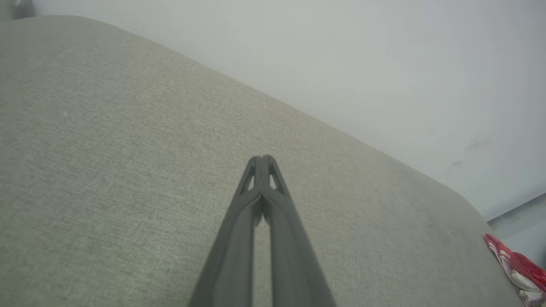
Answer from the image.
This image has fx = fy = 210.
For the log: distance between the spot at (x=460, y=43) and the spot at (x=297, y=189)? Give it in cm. approximately 59.8 cm
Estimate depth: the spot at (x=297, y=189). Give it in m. approximately 0.258 m
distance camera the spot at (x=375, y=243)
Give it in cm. approximately 25.5 cm
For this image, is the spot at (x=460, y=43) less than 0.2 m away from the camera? no
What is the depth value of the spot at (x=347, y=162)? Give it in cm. approximately 36.4 cm
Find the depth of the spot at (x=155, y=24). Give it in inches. approximately 20.6 in
